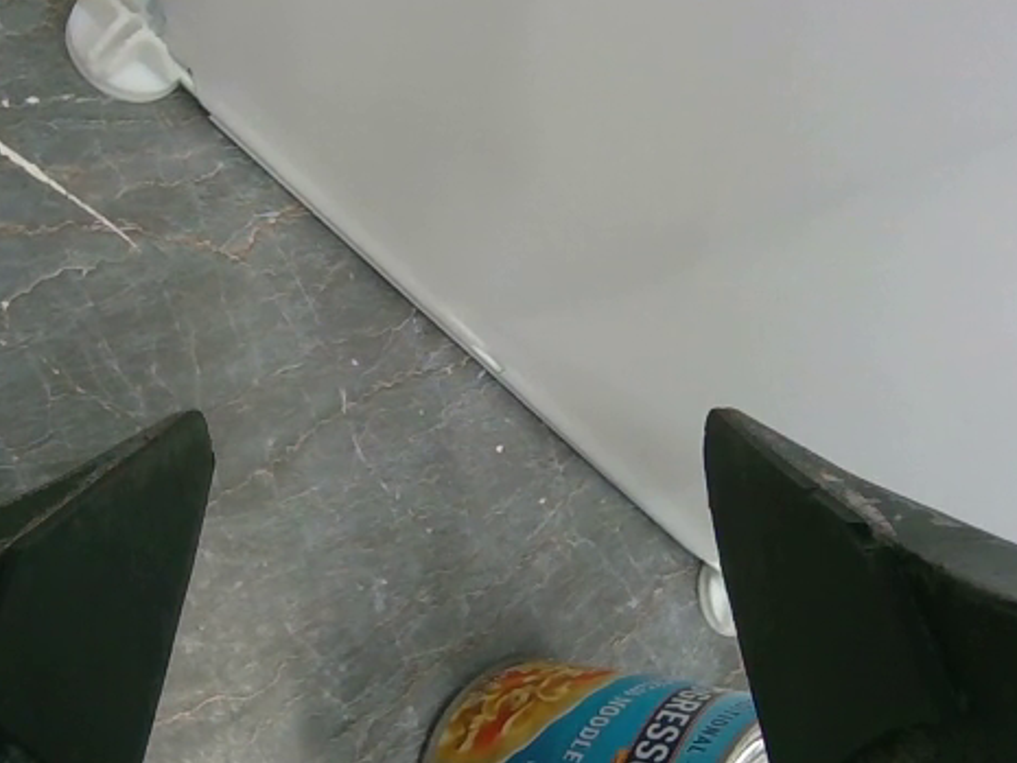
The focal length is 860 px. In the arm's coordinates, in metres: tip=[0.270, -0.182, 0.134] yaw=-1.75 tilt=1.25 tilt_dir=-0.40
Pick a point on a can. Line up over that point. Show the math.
Can: pixel (552, 753)
Spot straight below the gripper: (221, 492)
Gap right in the image: about 0.075 m
Gap up in the image: about -0.069 m
Image right, in the arm's axes = (cos(yaw), sin(yaw)) = (cos(-1.75), sin(-1.75)) = (-0.178, -0.984)
Image up, in the arm's axes = (-sin(yaw), cos(yaw)) = (0.984, -0.178)
Move = gap right * image right + gap up * image up = 0.075 * (-0.178, -0.984) + (-0.069) * (0.984, -0.178) = (-0.081, -0.062) m
New position = tip + move = (0.270, -0.182) + (-0.081, -0.062) = (0.189, -0.244) m
Length of the move = sqrt((-0.081)^2 + (-0.062)^2) = 0.102 m
Lined up before moving (within 0.02 m)? 0.102 >= 0.02, so no
